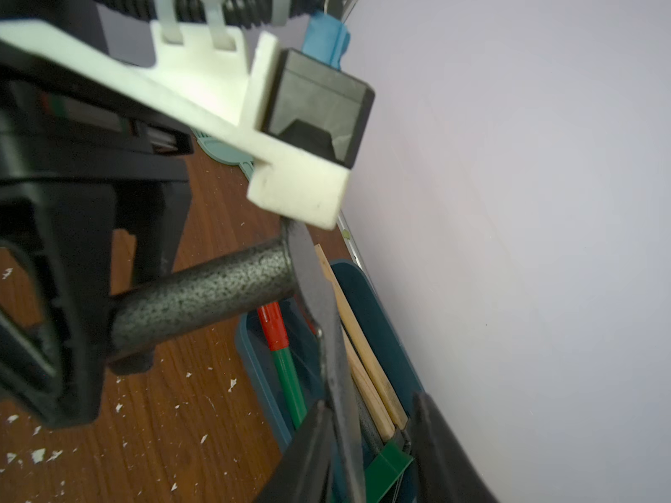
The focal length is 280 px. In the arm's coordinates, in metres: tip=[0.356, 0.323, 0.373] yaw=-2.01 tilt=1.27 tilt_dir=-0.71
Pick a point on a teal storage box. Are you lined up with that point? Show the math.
Teal storage box: at (255, 366)
Spot straight below the gripper: (356, 423)
Gap right in the image: about 0.050 m, ignoring height (the point only appears left of the landing spot because of the viewpoint)
Gap up in the image: about 0.104 m
Image right, in the arm's axes = (cos(yaw), sin(yaw)) = (cos(-2.01), sin(-2.01)) = (-0.425, -0.905)
Image up, in the arm's axes = (-sin(yaw), cos(yaw)) = (0.905, -0.425)
Move = gap right * image right + gap up * image up = 0.050 * (-0.425, -0.905) + 0.104 * (0.905, -0.425) = (0.073, -0.089) m
Goal = tip + move = (0.356, 0.323) + (0.073, -0.089) = (0.429, 0.234) m
Length of the move = sqrt(0.073^2 + (-0.089)^2) = 0.115 m
Lined up (within 0.02 m)? 0.115 >= 0.02, so no
